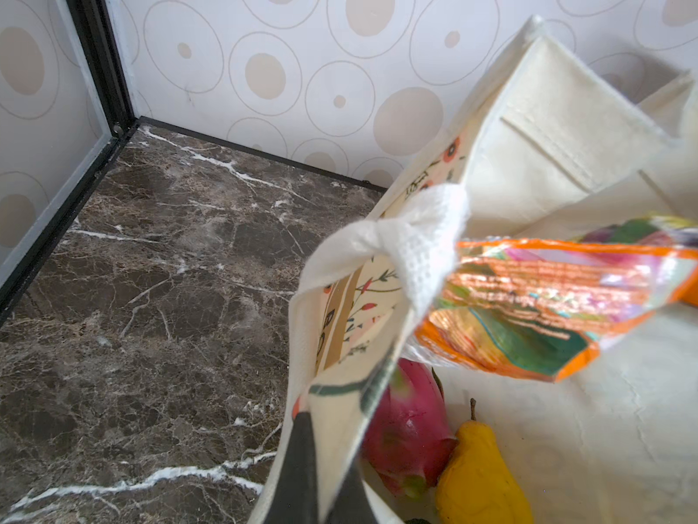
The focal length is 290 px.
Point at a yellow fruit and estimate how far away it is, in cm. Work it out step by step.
Position in the image: (479, 495)
Edge pixels: (435, 493), (503, 460)
Size in pixels = sqrt((503 - 435)^2 + (493 - 460)^2) = 76 px
True size ≈ 6.1 cm
Depth = focal length * true size / size in pixels = 290 * 6.1 / 76 = 23.3 cm
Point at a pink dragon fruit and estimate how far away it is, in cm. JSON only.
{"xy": [409, 442], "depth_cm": 23.4}
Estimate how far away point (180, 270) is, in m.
0.343
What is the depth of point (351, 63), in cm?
39.7
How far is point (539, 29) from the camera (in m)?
0.103
